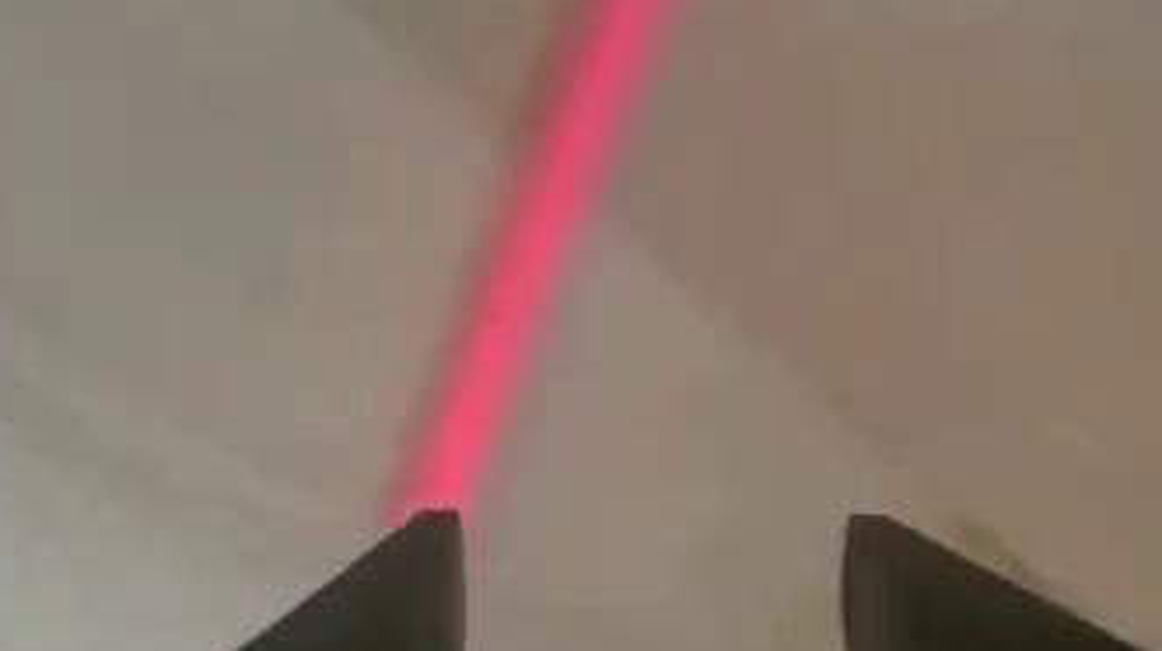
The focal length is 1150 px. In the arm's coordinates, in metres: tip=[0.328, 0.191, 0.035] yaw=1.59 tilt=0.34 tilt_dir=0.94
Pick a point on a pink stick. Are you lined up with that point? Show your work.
Pink stick: at (575, 131)
Where the gripper would land: (549, 334)
Offset right in the image ≈ 0.004 m
Offset up in the image ≈ 0.027 m
Image right, in the arm's axes = (cos(yaw), sin(yaw)) = (cos(1.59), sin(1.59)) = (-0.019, 1.000)
Image up, in the arm's axes = (-sin(yaw), cos(yaw)) = (-1.000, -0.019)
Move = offset right × image right + offset up × image up = 0.004 × (-0.019, 1.000) + 0.027 × (-1.000, -0.019) = (-0.027, 0.003) m
New position = tip + move = (0.328, 0.191) + (-0.027, 0.003) = (0.301, 0.194) m
Length of the move = √((-0.027)² + 0.003²) = 0.027 m
Lined up (within 0.02 m)? 0.027 ≥ 0.02, so no
